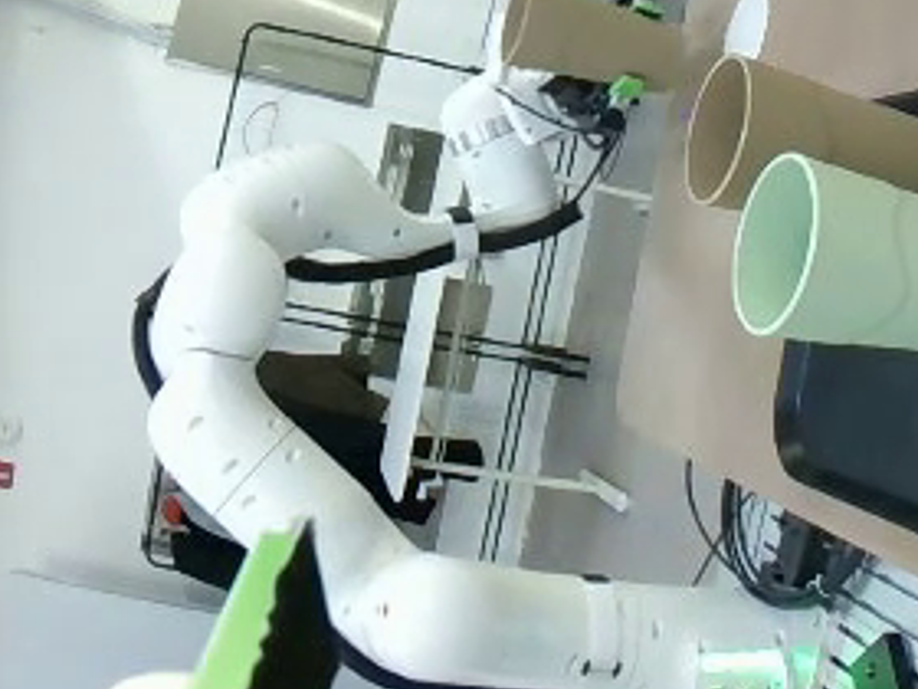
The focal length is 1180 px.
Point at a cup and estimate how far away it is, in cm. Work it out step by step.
Location: (847, 260)
Opposite edges: (897, 344), (913, 194)
Apparent size = √((913 − 897)² + (344 − 194)²) = 151 px
Real size ≈ 7.0 cm
Distance = focal length × real size ÷ apparent size = 1180 × 7.0 ÷ 151 = 54.7 cm
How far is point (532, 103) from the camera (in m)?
1.22
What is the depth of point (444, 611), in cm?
92.5
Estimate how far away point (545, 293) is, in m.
4.34
